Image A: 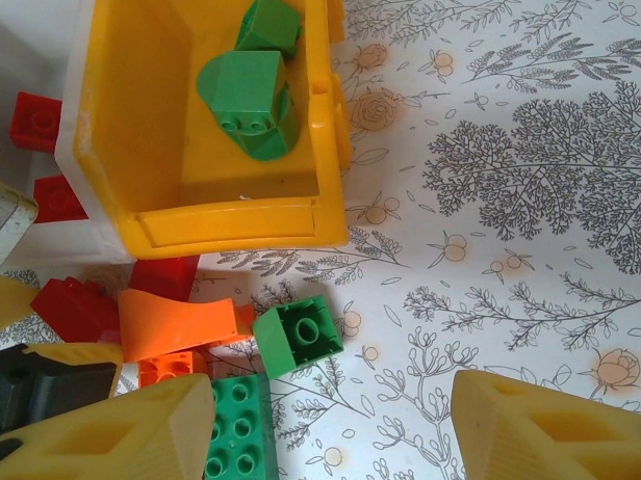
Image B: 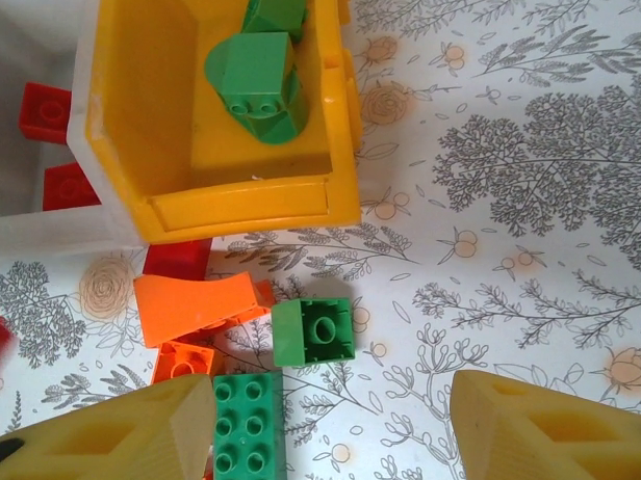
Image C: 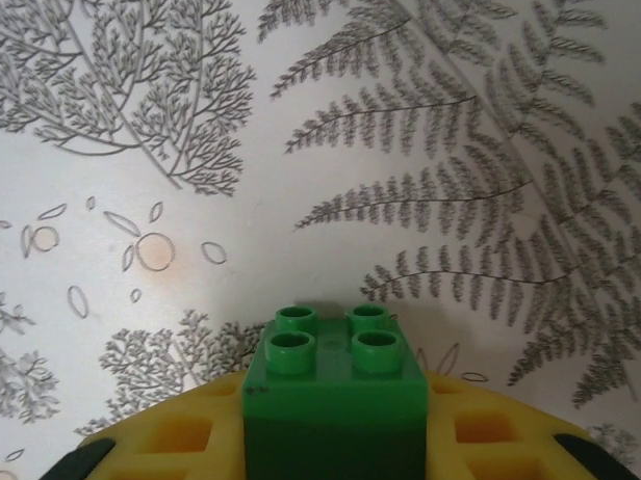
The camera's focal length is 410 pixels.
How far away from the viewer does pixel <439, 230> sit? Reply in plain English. Pixel <439, 230> appears at a camera distance of 9.8 cm.
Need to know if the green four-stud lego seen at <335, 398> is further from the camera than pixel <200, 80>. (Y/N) N
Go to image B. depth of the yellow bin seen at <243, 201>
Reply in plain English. The depth of the yellow bin seen at <243, 201> is 20.4 cm.
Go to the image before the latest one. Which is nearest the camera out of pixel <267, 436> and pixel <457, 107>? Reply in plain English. In the comparison between pixel <267, 436> and pixel <457, 107>, the closer to the camera is pixel <267, 436>.
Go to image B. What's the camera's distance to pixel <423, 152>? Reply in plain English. The estimated depth of pixel <423, 152> from the camera is 23.2 cm.
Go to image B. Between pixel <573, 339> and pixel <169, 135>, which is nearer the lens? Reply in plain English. Of pixel <573, 339> and pixel <169, 135>, the one nearer the lens is pixel <573, 339>.
